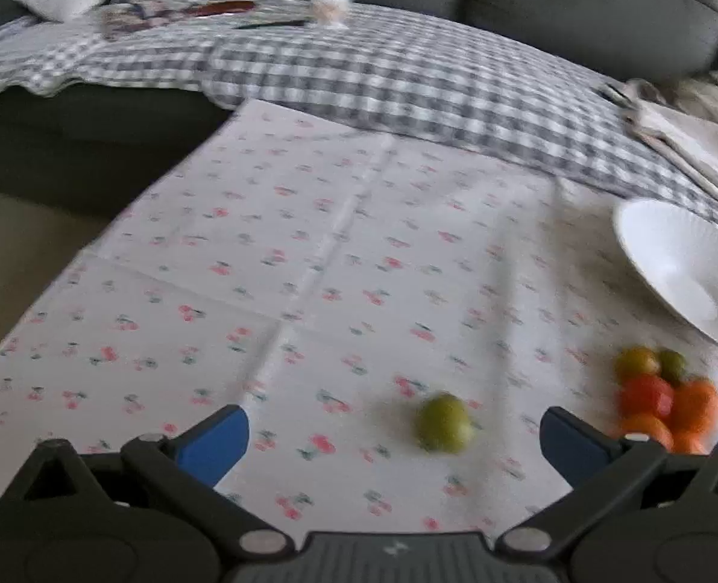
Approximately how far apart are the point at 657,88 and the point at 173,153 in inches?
36.01

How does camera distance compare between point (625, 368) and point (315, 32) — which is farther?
point (315, 32)

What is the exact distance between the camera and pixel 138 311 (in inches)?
11.25

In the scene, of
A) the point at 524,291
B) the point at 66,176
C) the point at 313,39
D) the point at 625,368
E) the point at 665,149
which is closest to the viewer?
the point at 625,368

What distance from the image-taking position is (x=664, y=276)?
0.360 metres

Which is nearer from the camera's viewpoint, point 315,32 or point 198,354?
point 198,354

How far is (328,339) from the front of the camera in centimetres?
28.6

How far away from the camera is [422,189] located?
42.1 centimetres

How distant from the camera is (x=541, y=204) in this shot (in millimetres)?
421

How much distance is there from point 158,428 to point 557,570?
23.2 cm

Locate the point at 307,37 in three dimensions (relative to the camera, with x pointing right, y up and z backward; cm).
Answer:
(-7.7, 35.1, -54.7)

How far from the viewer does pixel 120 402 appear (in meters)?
0.237

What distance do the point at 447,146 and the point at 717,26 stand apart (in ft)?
2.731

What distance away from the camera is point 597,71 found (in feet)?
2.503

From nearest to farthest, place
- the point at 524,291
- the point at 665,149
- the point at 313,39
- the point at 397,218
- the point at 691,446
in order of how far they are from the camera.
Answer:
the point at 691,446
the point at 524,291
the point at 397,218
the point at 665,149
the point at 313,39

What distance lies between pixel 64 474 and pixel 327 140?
17.67 inches

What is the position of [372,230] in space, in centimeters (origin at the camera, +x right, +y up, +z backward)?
(1.1, 5.1, -36.9)

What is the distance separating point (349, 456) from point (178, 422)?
0.324 ft

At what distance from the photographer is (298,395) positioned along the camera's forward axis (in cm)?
25.5

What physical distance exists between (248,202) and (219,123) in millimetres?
215

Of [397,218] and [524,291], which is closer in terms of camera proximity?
[524,291]

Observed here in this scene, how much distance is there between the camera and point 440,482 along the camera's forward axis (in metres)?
0.222

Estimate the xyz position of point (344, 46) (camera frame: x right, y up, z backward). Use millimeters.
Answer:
(-24, 318, -522)
